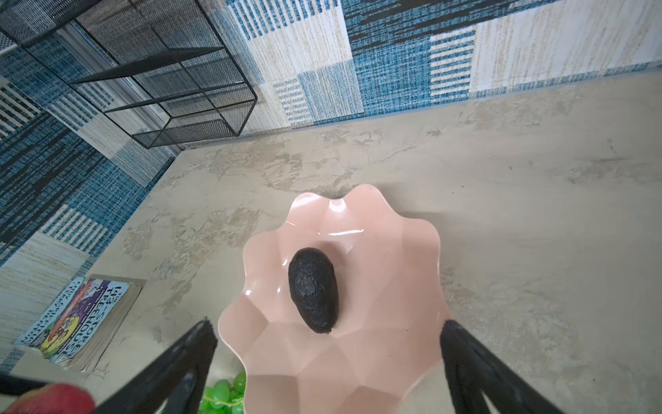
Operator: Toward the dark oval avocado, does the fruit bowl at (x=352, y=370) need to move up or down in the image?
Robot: Up.
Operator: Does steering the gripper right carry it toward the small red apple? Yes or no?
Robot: No.
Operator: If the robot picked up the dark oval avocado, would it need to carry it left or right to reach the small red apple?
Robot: Left.
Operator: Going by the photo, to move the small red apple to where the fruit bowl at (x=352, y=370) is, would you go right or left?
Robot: Right.
